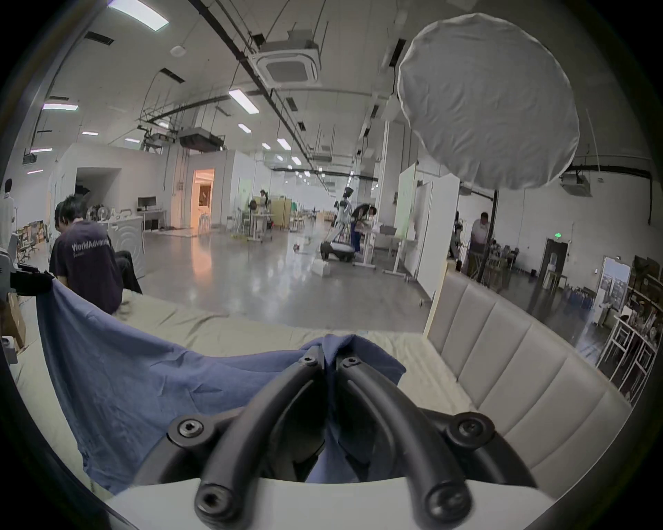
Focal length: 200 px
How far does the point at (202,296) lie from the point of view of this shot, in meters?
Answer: About 1.973 meters
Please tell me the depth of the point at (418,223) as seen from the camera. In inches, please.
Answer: About 134.7 inches
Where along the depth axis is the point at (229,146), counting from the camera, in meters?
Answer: About 5.872 meters
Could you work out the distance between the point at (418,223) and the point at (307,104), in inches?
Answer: About 212.3 inches
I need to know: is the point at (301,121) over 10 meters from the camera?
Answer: No
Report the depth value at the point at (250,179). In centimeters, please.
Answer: About 660.9 centimeters
